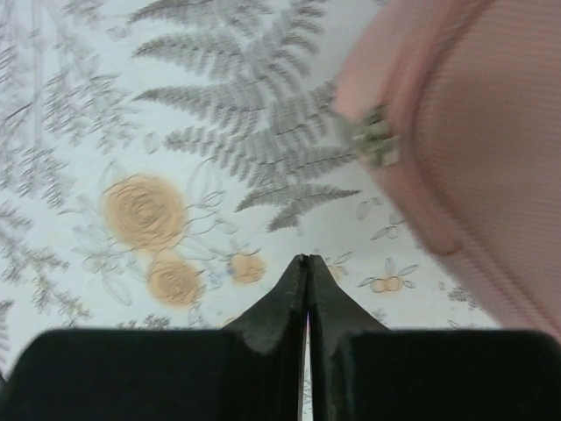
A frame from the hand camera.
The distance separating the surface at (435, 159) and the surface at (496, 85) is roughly 2.1 cm.
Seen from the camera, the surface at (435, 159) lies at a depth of 8.6 cm.
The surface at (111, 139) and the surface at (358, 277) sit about 14.0 cm from each other.
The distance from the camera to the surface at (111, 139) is 17.8 cm.
